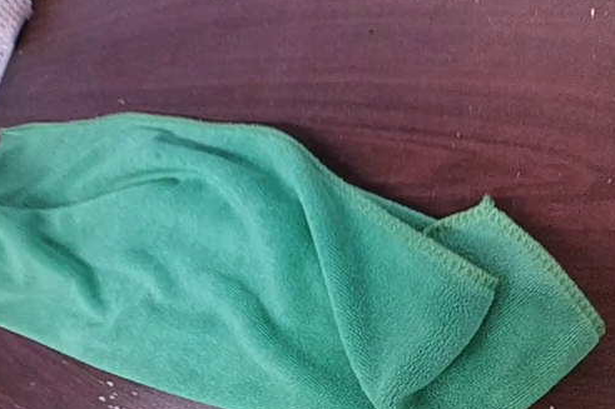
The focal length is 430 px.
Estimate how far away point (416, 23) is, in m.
0.222
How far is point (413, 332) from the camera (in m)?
0.163
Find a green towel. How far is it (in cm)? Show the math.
Pixel: (189, 257)
Edges: (198, 400), (285, 135)
Size in the image = √((285 − 198)² + (400 − 135)²) = 279 px
Physical size ≈ 14.5 cm
Distance = focal length × physical size ÷ size in the image = 430 × 14.5 ÷ 279 = 22.3 cm
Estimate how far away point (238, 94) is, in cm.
25.7
